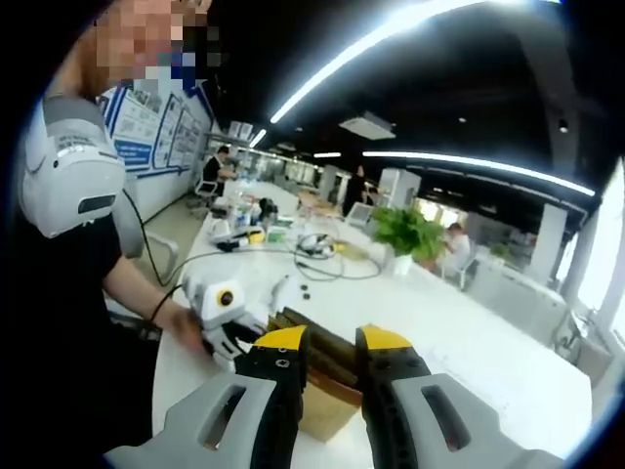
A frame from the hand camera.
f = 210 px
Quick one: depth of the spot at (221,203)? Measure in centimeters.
About 122.3 centimeters.
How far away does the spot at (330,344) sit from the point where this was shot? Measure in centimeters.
About 17.3 centimeters.
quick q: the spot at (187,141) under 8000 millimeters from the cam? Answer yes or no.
Yes.
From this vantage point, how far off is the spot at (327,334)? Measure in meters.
About 0.184 meters.
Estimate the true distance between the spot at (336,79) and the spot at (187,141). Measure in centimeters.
About 337.3 centimeters.
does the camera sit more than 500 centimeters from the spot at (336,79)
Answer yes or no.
No.
